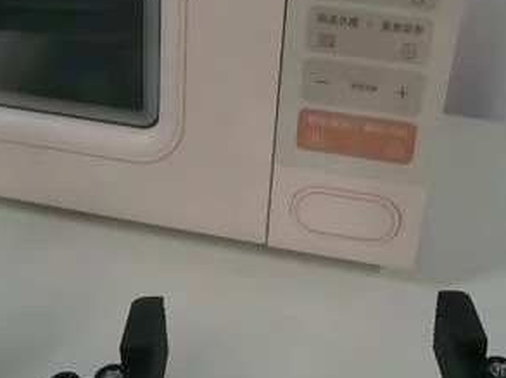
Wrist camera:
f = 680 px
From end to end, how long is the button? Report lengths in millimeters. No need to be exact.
56
